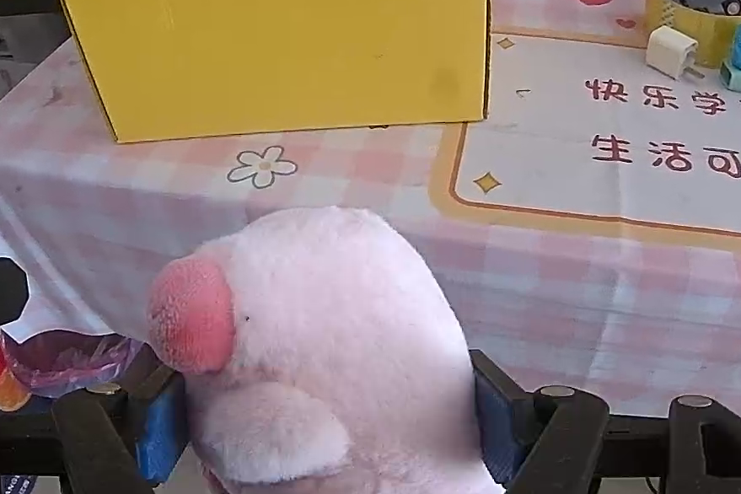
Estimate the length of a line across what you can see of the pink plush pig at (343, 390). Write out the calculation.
True size ~ 5.6 cm
Edges: (195, 452), (466, 340)
Apparent size = sqrt((466 - 195)**2 + (452 - 340)**2) = 293 px
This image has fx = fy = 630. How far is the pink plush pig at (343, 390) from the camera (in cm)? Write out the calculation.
Depth = focal length * true size / apparent size = 630 * 5.6 / 293 = 12.0 cm
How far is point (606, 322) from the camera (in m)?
0.297
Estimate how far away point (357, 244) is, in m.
0.119
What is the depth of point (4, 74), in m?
1.285
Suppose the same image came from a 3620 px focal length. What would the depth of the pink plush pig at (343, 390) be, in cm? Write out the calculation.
Depth = focal length * true size / apparent size = 3620 * 5.6 / 293 = 69.2 cm
